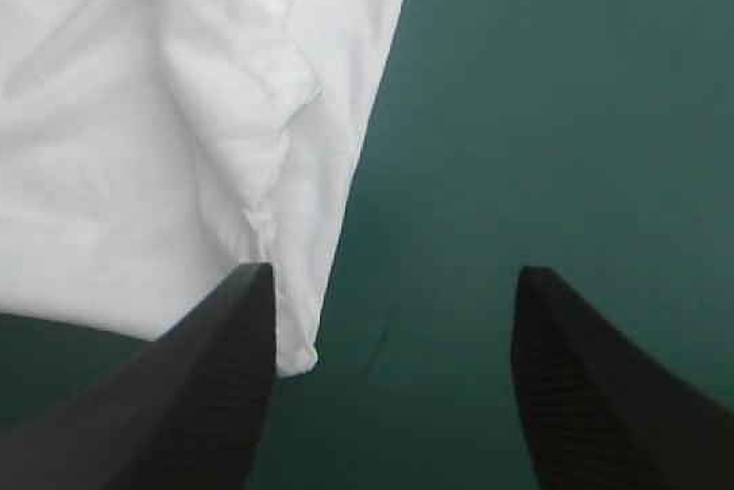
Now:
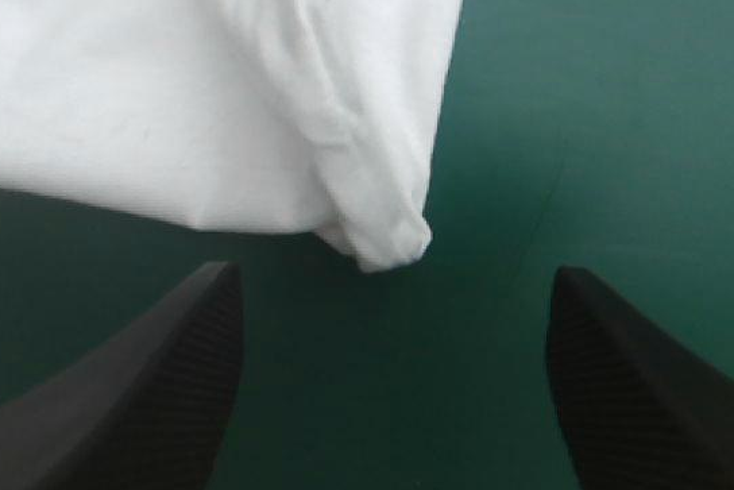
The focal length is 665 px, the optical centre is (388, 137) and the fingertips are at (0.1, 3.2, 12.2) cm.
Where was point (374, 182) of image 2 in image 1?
[288, 327]
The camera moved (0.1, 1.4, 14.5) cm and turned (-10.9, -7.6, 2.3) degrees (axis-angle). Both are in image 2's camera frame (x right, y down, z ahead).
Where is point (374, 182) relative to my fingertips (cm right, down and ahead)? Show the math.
Same point in image 1: (288, 327)
Lens distortion: small, but the point shifts too little to triangulate reliably
Depth by eye ≈ 14.5 cm
Right of the camera = (x - centre x) · depth / focal length = (374 - 388) · 14.5 / 665 = -0.3 cm
Down from the camera = (y - centre y) · depth / focal length = (182 - 137) · 14.5 / 665 = 1.0 cm
Offset = (right, down, depth) - fingertips = (-0.3, 1.0, 14.5) - (0.1, 3.2, 12.2) = (-0.4, -2.2, 2.3) cm
Is that point where the fingertips would close? no
